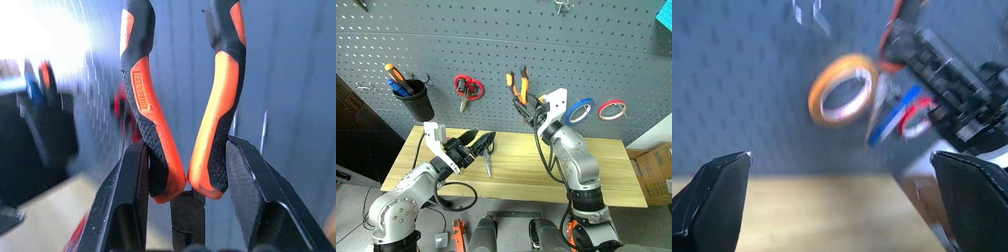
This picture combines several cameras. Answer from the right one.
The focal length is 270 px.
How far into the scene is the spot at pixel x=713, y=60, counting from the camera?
25.7 centimeters.
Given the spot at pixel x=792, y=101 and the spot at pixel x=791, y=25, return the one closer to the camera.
The spot at pixel x=791, y=25.
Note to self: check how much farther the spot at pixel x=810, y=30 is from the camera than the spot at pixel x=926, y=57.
11.7 centimeters.
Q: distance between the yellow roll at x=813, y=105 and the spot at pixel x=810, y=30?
10.4 centimeters.
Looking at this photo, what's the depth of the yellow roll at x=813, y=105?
36.2 centimeters.
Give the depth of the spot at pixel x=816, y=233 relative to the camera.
37.9 centimeters.
